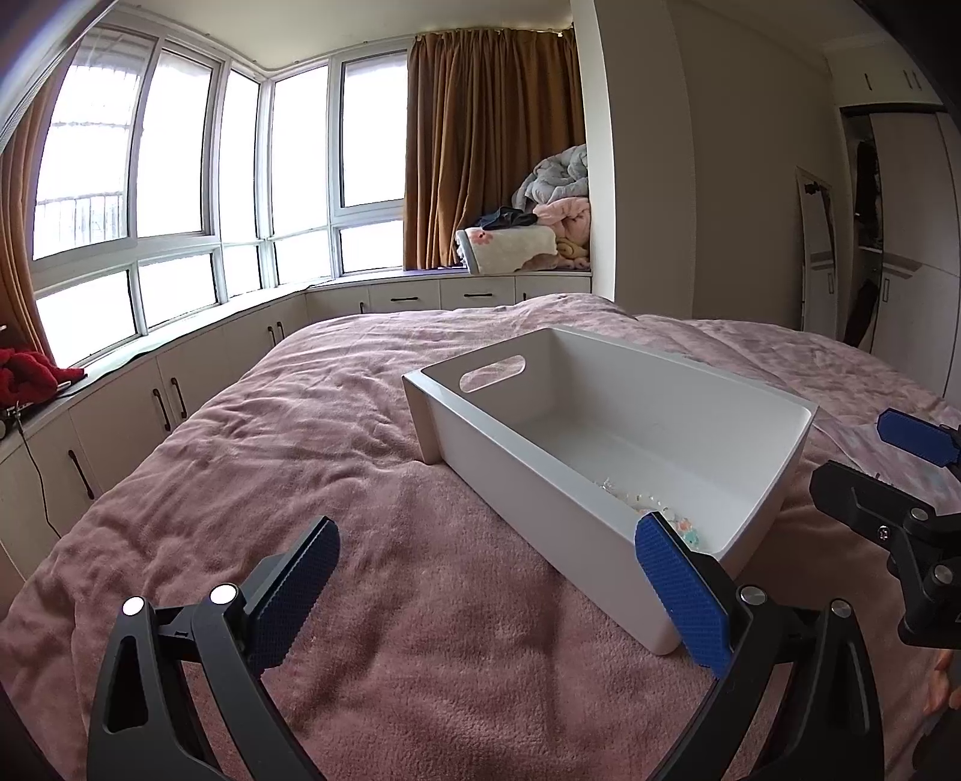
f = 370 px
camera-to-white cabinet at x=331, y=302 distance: 169.7 cm
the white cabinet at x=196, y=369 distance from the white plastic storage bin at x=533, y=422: 111.0 cm
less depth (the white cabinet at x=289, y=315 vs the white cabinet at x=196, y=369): the white cabinet at x=196, y=369
